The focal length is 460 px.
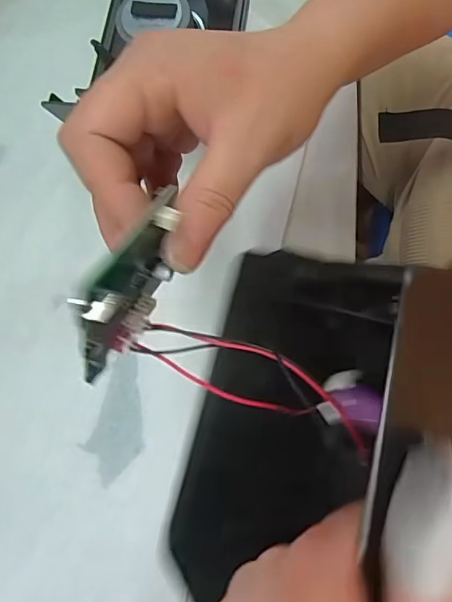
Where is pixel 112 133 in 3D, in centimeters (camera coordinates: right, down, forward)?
(-3.9, -6.3, 16.9)

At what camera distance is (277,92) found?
17.3 centimetres

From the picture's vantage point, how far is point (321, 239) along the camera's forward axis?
0.328 m

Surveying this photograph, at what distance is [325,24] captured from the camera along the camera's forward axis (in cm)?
19.9

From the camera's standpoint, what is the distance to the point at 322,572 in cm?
13.4

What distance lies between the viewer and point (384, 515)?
13.9cm

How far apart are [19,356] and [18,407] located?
0.107ft

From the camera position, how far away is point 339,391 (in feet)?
0.799

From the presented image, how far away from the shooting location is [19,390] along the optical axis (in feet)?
1.204

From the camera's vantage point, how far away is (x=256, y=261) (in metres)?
0.249

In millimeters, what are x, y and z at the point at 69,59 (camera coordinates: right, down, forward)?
(-126, -206, 383)

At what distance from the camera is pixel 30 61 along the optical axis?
38.6cm

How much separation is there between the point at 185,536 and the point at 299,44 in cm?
22.6

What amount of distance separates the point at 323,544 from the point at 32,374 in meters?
0.274

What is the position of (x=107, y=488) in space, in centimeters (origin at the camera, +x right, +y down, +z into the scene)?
(-6.6, 10.7, 35.0)
